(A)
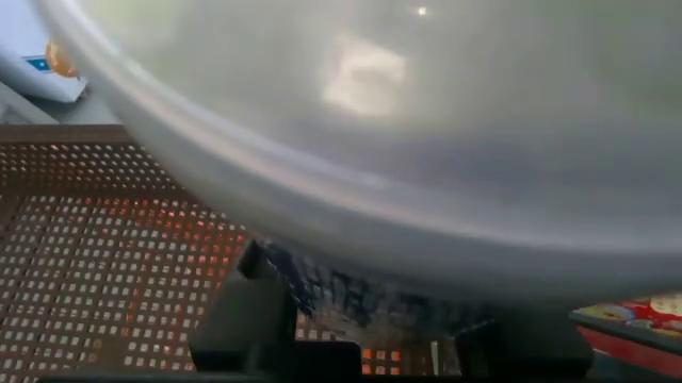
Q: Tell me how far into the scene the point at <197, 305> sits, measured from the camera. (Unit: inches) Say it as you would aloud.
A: twelve inches
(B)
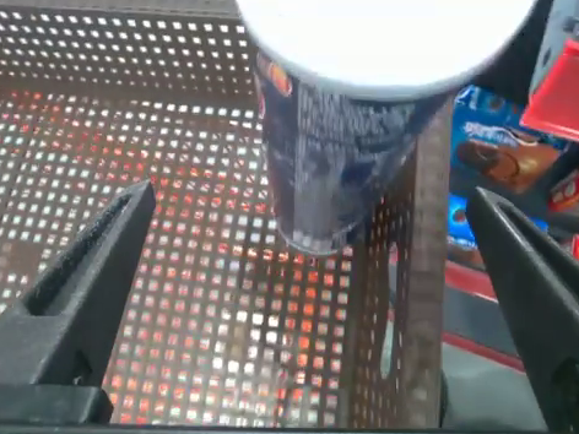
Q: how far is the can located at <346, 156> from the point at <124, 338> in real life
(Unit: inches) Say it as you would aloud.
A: nine inches
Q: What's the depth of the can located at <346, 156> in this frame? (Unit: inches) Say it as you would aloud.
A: five inches
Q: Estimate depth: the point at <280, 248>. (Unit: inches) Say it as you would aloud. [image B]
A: eleven inches
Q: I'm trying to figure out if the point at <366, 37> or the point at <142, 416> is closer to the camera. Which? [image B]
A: the point at <366, 37>
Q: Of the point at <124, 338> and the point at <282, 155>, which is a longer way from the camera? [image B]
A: the point at <124, 338>
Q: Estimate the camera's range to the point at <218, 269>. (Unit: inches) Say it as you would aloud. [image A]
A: twelve inches
